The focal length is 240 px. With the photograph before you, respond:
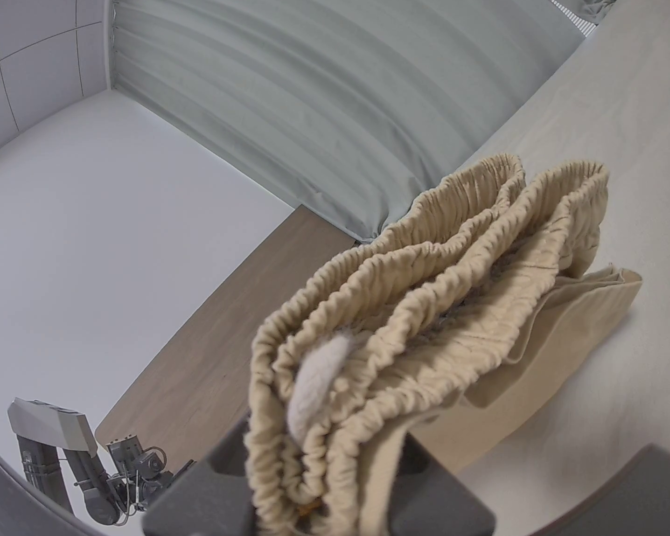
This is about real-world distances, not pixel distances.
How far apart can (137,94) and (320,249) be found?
1.829m

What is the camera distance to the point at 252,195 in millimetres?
1340

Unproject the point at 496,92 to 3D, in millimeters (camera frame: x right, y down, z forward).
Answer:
(603, -629, 666)

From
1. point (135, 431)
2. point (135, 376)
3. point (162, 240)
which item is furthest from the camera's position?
point (162, 240)

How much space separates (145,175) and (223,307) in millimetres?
945

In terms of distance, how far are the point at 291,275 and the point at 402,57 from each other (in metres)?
1.040

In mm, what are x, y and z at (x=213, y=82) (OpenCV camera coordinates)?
(-659, -1034, 1029)

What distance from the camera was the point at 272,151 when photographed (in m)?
1.224

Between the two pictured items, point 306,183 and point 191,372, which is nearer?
point 191,372

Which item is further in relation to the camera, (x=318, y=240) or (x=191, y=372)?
(x=318, y=240)

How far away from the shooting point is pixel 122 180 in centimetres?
101.0

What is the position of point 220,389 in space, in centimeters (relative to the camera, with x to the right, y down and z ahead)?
(-41.7, 45.3, 78.3)

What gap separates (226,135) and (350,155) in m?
0.773

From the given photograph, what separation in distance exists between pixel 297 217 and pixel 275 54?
2.766 feet

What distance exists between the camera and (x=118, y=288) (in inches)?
31.26

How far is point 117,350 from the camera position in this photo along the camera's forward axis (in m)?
0.691

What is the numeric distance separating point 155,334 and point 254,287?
18.31 inches

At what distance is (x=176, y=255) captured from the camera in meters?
0.980

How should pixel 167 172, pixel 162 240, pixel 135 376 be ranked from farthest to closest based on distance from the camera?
pixel 167 172
pixel 162 240
pixel 135 376

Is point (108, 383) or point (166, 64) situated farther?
point (166, 64)

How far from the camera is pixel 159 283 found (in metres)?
0.887

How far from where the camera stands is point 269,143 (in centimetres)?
119.4

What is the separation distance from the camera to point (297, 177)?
1.305 m
